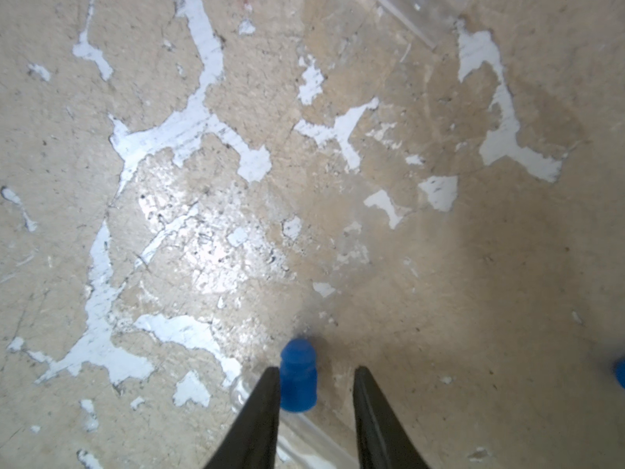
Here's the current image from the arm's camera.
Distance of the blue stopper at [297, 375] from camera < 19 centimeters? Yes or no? Yes
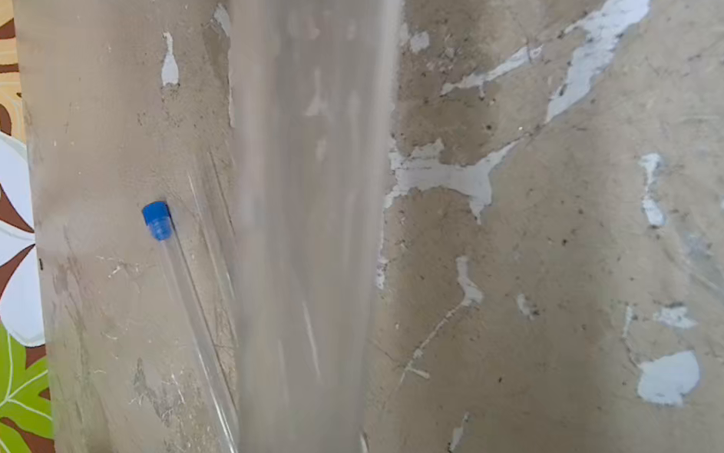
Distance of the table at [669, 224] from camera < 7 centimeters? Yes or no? No
